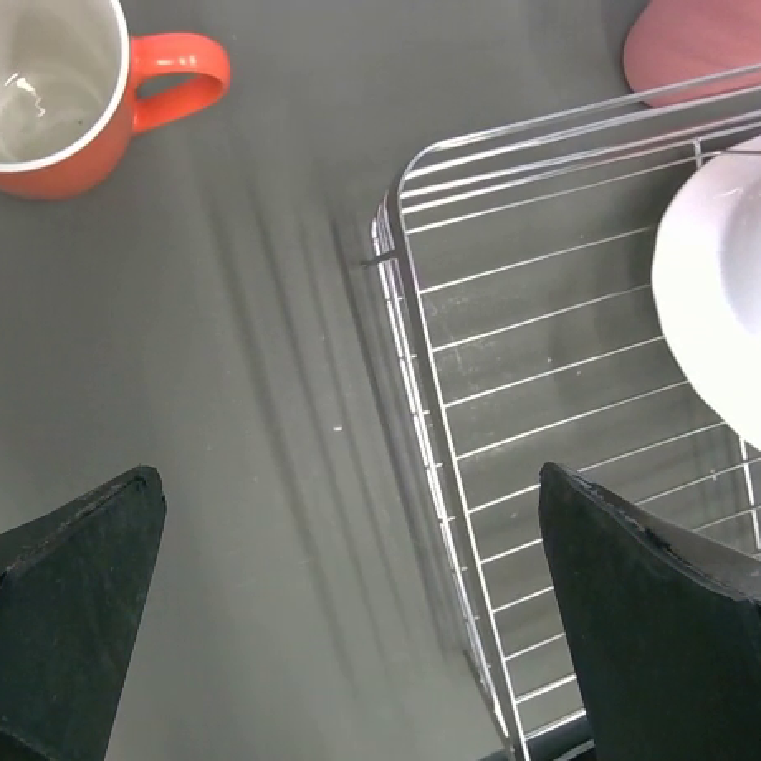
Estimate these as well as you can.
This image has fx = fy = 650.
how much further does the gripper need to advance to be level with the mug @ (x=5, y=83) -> Something like 20.9 cm.
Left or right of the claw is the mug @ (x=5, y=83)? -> Pretty sure it's left.
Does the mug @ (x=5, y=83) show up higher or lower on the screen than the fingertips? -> The mug @ (x=5, y=83) is higher in the image.
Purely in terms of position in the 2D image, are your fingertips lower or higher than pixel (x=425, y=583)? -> In the 2D image, the fingertips appear higher than pixel (x=425, y=583).
